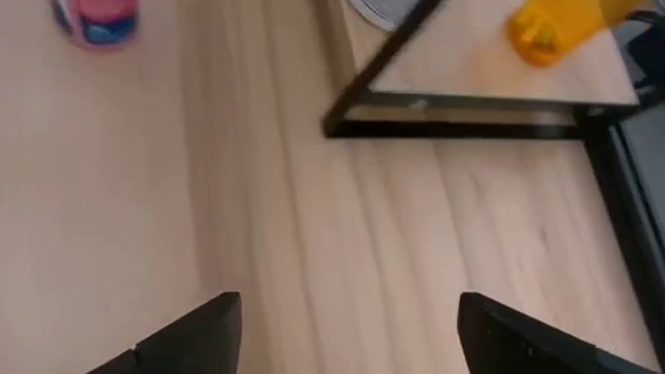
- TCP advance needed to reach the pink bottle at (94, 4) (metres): 0.115
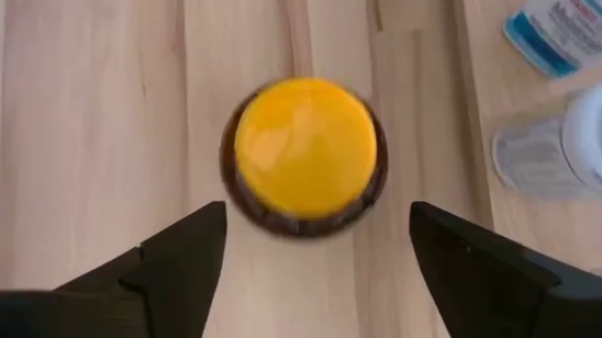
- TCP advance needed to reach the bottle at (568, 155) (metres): 0.050
